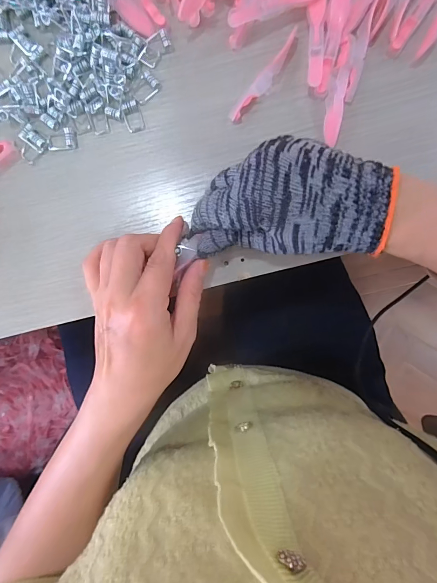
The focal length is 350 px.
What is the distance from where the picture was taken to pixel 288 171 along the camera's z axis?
0.670 ft

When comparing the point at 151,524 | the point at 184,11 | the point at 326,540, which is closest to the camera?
the point at 326,540

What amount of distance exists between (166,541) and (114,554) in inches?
1.37

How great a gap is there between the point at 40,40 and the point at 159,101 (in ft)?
0.345

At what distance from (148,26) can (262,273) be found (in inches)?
8.31

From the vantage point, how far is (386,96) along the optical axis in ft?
0.881

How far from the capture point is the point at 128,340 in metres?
0.232

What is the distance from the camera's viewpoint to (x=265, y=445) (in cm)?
24.7

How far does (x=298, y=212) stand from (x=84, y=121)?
0.622 ft

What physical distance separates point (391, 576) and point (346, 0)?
13.89 inches

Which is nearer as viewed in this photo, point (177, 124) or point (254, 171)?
point (254, 171)

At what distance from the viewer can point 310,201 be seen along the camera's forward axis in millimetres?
204

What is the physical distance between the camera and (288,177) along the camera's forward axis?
20.3 centimetres

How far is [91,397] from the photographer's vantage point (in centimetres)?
26.2

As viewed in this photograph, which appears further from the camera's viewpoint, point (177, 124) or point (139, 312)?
point (177, 124)

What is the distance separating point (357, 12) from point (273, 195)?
171 millimetres

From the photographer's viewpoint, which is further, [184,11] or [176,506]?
[184,11]

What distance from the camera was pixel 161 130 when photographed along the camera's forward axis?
0.277 metres

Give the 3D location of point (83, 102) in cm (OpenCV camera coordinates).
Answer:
(-10.5, -14.7, 27.1)

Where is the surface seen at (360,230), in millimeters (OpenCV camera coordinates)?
(86, -37, 211)

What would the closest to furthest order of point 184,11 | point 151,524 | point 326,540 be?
point 326,540, point 151,524, point 184,11

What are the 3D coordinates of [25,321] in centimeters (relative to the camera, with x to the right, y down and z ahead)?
(-16.0, 2.5, 28.7)

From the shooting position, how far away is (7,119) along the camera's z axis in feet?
0.904
